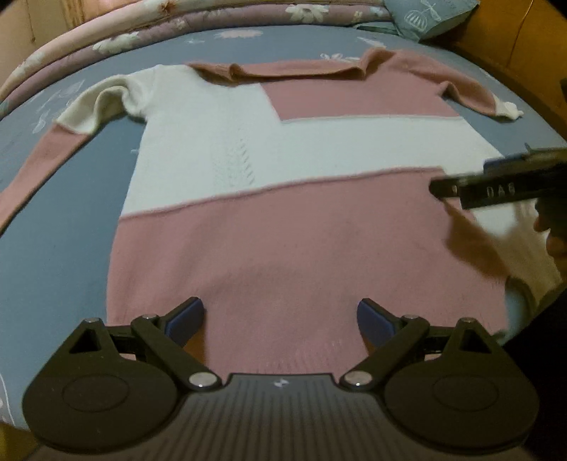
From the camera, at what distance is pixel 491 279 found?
15.5 cm

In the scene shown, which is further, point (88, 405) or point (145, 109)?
point (145, 109)

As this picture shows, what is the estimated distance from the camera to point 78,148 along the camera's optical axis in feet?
0.83

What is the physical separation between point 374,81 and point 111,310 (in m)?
0.45

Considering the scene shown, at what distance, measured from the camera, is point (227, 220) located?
181 millimetres

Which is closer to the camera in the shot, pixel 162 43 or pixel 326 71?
pixel 326 71

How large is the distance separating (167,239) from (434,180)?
21.2cm

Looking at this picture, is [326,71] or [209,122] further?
[326,71]

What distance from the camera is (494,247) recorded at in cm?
17.2

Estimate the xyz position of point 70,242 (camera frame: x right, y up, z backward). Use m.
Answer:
(-0.181, -0.003, -0.174)

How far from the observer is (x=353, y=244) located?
172 millimetres

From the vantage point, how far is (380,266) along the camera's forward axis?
163 millimetres

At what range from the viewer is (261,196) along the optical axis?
0.20 metres

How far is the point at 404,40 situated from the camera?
691 millimetres

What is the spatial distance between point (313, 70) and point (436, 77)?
238 millimetres

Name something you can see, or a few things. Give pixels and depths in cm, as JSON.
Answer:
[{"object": "bed", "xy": [53, 248], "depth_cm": 17.0}]

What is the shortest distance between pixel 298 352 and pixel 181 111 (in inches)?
11.16

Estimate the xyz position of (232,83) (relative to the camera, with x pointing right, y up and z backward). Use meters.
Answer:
(-0.070, 0.222, -0.329)
